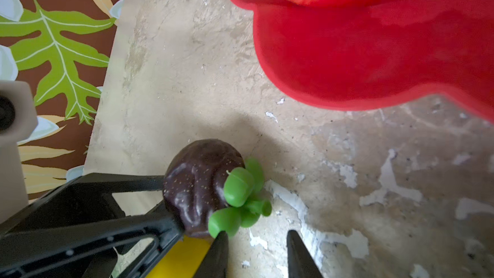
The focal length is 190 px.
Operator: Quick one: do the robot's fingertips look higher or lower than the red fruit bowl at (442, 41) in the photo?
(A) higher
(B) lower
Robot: B
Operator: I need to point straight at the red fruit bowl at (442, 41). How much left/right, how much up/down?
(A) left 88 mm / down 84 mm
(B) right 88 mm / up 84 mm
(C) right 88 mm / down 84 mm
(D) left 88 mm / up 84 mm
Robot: B
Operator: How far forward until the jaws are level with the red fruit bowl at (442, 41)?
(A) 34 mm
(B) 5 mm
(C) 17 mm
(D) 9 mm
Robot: A
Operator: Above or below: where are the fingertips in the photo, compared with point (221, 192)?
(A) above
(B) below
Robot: B
